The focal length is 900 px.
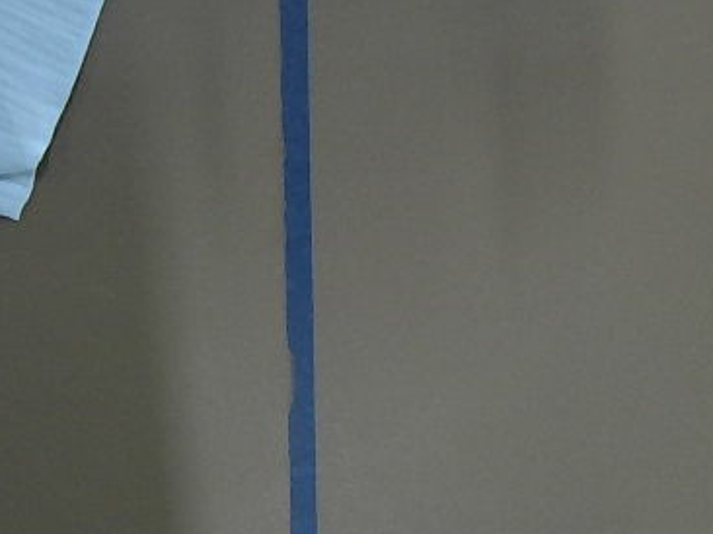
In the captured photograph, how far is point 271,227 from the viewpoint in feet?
1.047

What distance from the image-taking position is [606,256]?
0.325m

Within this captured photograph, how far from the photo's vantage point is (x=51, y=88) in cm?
31.0

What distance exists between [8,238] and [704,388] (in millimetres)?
256

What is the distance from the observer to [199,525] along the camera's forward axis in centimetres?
32.9

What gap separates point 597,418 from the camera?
1.085 ft

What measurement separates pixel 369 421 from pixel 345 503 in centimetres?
3.2

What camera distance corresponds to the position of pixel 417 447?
1.081ft

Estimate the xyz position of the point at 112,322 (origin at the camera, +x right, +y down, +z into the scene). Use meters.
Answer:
(-0.088, 0.020, 0.321)

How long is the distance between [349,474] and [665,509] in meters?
0.118

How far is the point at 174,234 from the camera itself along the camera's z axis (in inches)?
12.54

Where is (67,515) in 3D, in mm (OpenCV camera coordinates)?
(-107, 92, 327)

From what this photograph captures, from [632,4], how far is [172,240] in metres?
0.178

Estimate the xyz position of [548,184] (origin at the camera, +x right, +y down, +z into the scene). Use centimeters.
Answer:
(6.7, -2.9, 32.1)

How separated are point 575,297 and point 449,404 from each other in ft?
0.195

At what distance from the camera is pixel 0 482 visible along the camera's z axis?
325 millimetres

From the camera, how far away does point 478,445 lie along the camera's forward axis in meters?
0.330

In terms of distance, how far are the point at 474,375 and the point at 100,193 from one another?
149 millimetres
